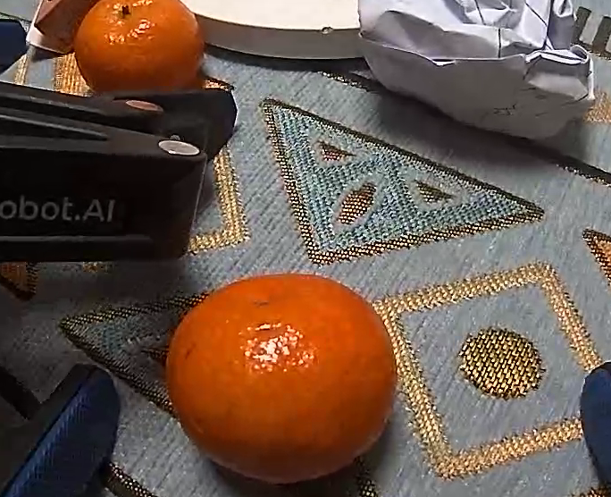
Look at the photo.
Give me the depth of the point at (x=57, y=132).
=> 8.4cm
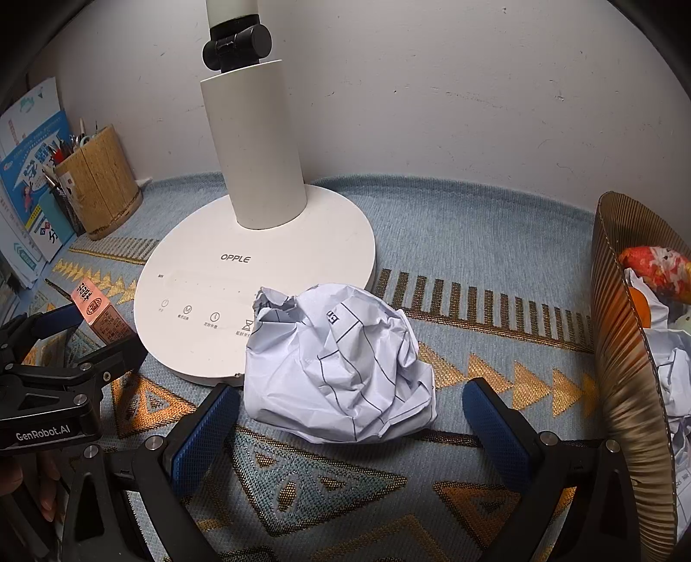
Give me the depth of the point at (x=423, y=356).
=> 12.0cm
